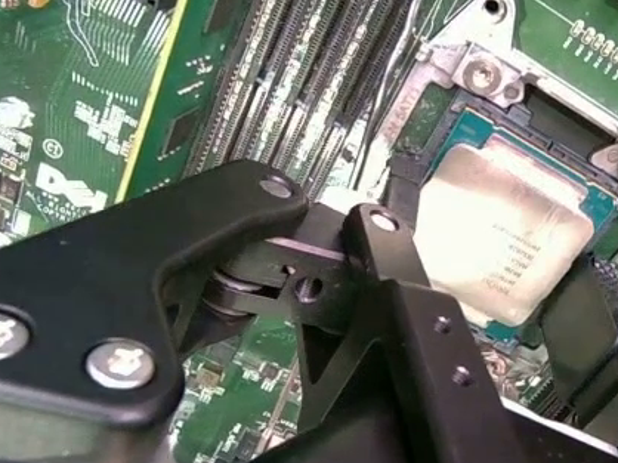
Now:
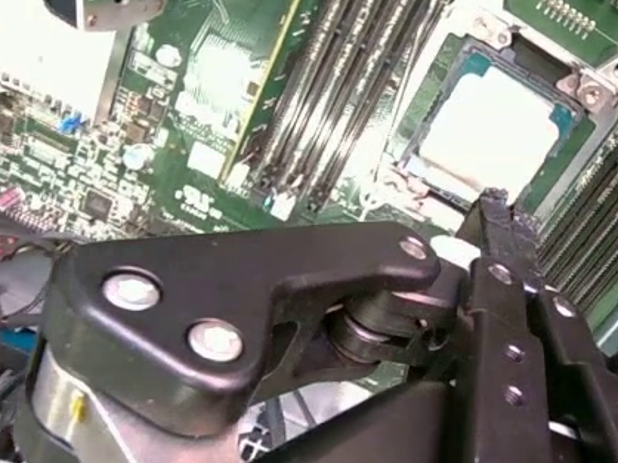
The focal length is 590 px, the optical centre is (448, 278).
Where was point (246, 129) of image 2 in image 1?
hidden
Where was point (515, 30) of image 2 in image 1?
[530, 80]
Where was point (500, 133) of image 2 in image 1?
[507, 229]
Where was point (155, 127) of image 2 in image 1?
[11, 211]
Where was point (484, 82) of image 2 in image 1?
[483, 156]
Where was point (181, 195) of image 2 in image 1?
hidden
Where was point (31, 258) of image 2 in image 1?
out of view
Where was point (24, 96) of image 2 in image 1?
out of view
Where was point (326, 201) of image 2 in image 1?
hidden
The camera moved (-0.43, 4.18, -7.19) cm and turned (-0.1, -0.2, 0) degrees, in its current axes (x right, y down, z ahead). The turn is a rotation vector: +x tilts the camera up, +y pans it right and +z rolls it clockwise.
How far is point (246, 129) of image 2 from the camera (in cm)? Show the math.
In image 1: hidden, so can't triangulate
Depth by eye ≈ 20.2 cm
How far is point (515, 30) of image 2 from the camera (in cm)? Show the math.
In image 1: (530, 80)
Lens distortion: small
Corrected for the turn = (530, 80) rotated by (0.1, 0.2, 0) degrees = (532, 79)
Disparity in y = 79 - 30 = 49 px
Pixels from centre = 79 - 278 = -199 px
Depth = (focal length · move down - pixels from centre · move ahead) / disparity = (590 · 4.18 - (-199) · (-7.19)) / 49 = (2466.2 - 1430.81) / 49 = 1035.39 / 49 = 21.1 cm
